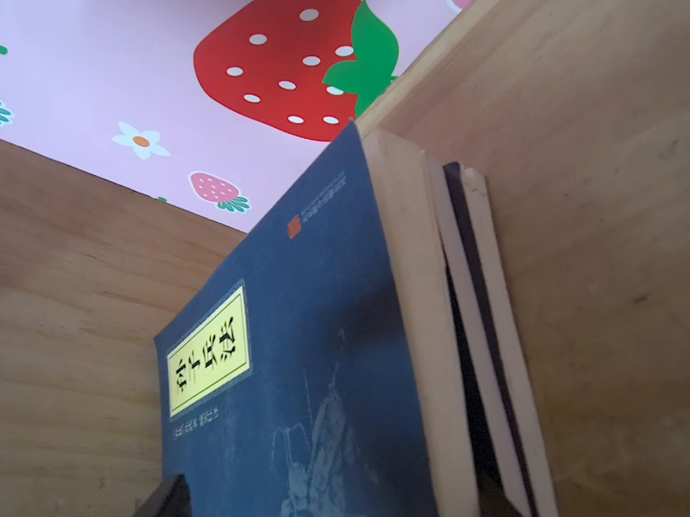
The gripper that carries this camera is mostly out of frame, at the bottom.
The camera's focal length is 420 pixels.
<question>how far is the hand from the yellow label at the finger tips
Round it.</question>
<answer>The yellow label sits 9 cm from the gripper's fingertips.</answer>
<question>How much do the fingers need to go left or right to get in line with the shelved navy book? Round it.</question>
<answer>In the left-right direction, the shelved navy book is displaced from the claw by 1 cm to the left.</answer>
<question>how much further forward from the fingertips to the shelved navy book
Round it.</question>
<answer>Moving straight along its axis, the tool tip reaches the level of the shelved navy book after 2 cm.</answer>
